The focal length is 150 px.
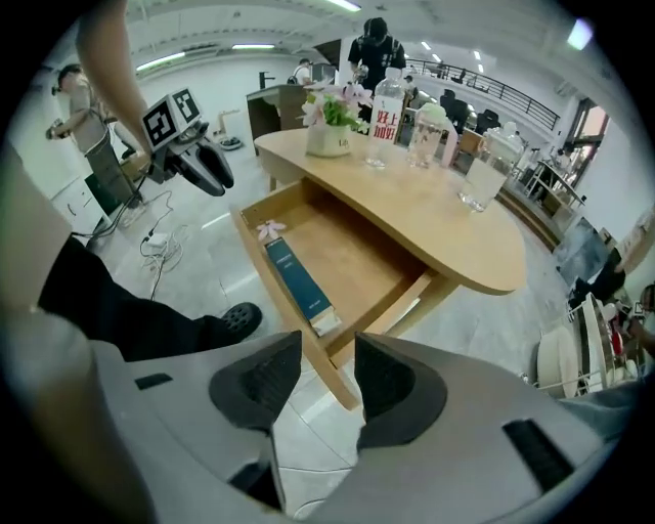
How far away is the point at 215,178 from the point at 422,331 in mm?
772

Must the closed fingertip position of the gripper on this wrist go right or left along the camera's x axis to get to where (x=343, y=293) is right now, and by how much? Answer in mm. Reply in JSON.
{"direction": "right", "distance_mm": 34}

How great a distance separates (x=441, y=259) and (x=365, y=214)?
12.1 cm

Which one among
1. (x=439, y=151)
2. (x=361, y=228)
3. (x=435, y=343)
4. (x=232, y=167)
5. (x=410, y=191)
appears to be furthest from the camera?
(x=439, y=151)

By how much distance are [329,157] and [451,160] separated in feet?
1.485

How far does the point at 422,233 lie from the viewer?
189 mm

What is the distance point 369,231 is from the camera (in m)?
0.334

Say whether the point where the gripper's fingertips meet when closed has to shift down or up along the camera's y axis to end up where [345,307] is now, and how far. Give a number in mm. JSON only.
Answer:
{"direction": "down", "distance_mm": 28}

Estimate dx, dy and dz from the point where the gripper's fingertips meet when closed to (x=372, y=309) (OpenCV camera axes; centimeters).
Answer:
(7.9, 3.2, 12.9)

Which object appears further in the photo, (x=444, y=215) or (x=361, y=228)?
(x=361, y=228)

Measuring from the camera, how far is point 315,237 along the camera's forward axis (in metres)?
0.322

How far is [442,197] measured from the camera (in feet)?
0.888

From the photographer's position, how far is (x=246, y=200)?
1.014m

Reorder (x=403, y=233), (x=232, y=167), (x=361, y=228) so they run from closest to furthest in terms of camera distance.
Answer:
1. (x=403, y=233)
2. (x=361, y=228)
3. (x=232, y=167)

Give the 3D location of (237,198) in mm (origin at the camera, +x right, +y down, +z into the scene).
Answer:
(-673, -442, 1028)

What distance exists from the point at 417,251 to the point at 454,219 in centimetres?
13.3

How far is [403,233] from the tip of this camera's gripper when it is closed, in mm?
156

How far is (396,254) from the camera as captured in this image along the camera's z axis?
29.8 cm

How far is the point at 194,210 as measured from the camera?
3.075 ft

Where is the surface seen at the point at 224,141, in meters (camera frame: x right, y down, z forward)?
(-1.672, -1.871, 1.886)

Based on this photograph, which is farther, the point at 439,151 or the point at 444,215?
the point at 439,151

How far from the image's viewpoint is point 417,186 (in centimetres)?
28.5

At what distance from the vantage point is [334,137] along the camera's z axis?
31.8cm

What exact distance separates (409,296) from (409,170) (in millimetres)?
341

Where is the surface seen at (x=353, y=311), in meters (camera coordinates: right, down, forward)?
(0.041, 0.087, 0.234)

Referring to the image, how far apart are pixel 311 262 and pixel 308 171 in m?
0.185

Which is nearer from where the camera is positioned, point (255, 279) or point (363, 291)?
point (363, 291)
